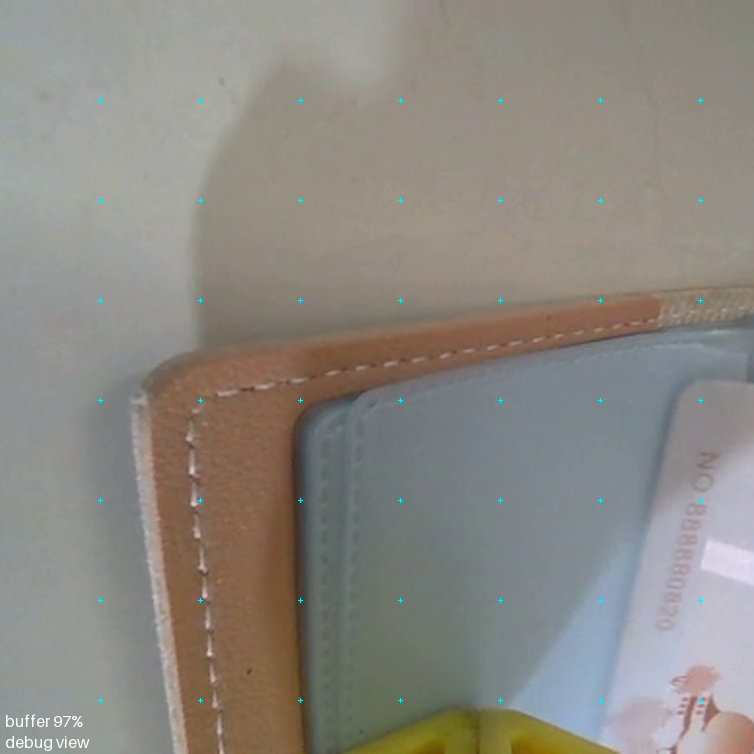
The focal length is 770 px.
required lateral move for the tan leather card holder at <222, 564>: left
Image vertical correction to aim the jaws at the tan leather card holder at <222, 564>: up
